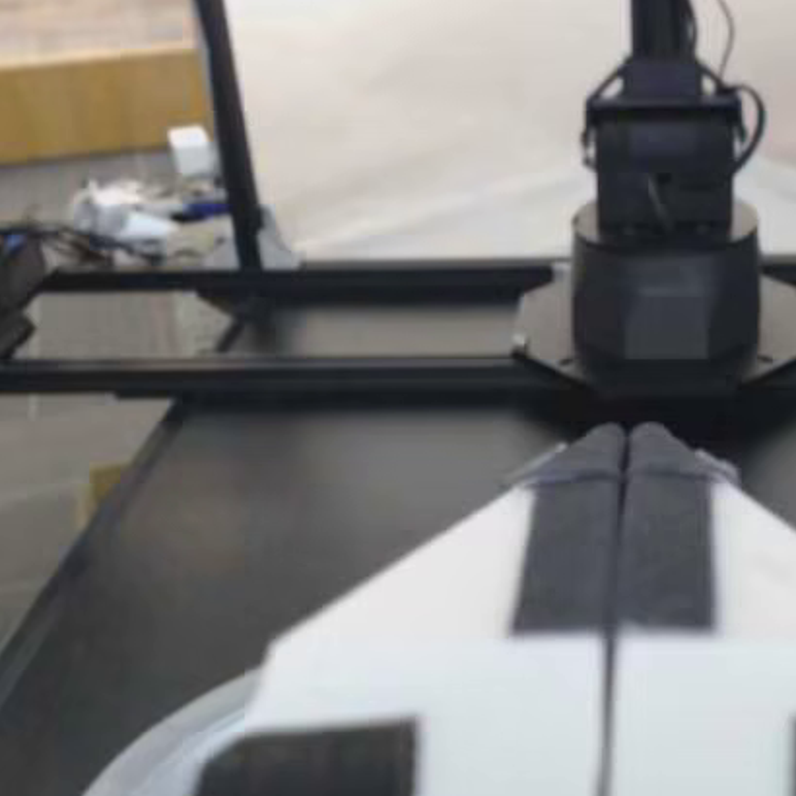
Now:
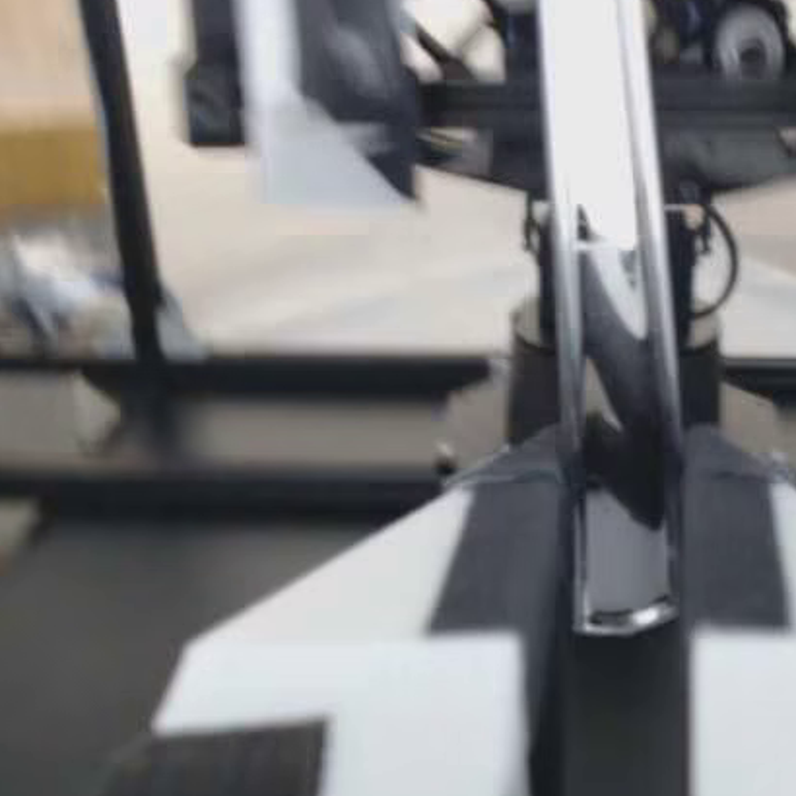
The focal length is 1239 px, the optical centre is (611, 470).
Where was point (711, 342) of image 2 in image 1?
[751, 237]
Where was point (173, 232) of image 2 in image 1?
[267, 158]
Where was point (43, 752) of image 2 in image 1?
[208, 586]
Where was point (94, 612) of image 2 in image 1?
[232, 481]
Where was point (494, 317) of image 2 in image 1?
[557, 225]
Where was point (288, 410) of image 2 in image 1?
[377, 314]
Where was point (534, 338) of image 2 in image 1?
[594, 237]
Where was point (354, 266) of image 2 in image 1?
[426, 185]
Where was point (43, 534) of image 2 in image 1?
[180, 422]
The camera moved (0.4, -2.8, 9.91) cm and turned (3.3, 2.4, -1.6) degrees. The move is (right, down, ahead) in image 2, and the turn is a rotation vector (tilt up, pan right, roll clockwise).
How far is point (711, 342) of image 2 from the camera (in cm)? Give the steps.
Same point in image 1: (751, 237)
Lens distortion: small
Without the rotation = (751, 237) rotated by (-3.3, -2.4, 1.6) degrees = (703, 314)
Shift in y = 314 - 342 = -28 px
Pixels from centre = 314 - 470 = -156 px
Depth = (focal length · move down - pixels from centre · move ahead) / shift = (1239 · (-2.8) - (-156) · 9.91) / (-28) = (-3469.2 - (-1545.96)) / (-28) = -1923.24 / (-28) = 68.7 cm
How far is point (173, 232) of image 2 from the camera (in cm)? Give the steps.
Same point in image 1: (267, 158)
Lens distortion: small
Without the rotation = (267, 158) rotated by (-3.3, -2.4, 1.6) degrees = (223, 219)
Shift in x = 223 - 173 = 50 px
Pixels from centre = 223 - 611 = -388 px
Depth = (focal length · move right - pixels from centre · move ahead) / shift = (1239 · 0.4 - (-388) · 9.91) / 50 = (495.6 - (-3845.08)) / 50 = 4340.68 / 50 = 86.8 cm
